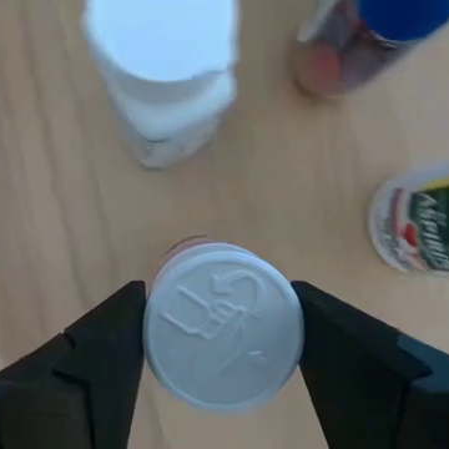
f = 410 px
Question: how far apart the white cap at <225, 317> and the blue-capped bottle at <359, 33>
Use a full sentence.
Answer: The Euclidean distance from the white cap at <225, 317> to the blue-capped bottle at <359, 33> measures 11.2 centimeters.

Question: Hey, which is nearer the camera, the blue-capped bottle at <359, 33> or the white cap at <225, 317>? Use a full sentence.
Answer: Between the white cap at <225, 317> and the blue-capped bottle at <359, 33>, the nearer to the camera turns out to be the white cap.

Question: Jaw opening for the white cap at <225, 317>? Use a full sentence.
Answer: From the image, the width of the white cap at <225, 317> is estimated at 3.7 centimeters.

